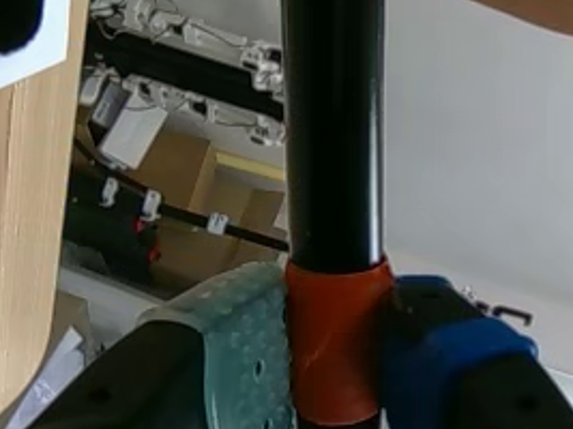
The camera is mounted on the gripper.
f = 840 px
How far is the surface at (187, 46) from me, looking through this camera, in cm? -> Roughly 188.4 cm.
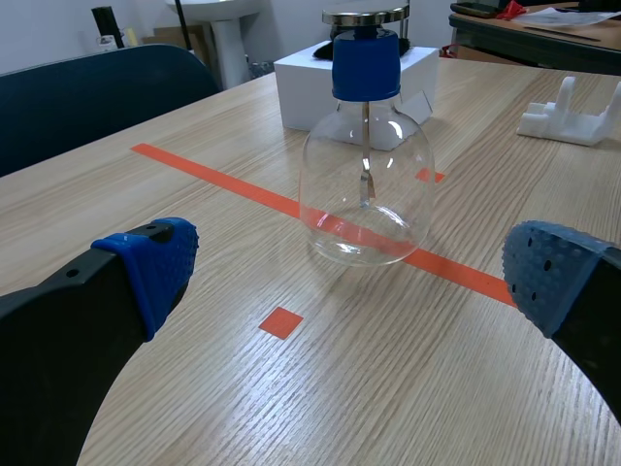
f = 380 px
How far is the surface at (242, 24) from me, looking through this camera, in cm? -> Roughly 239.1 cm.
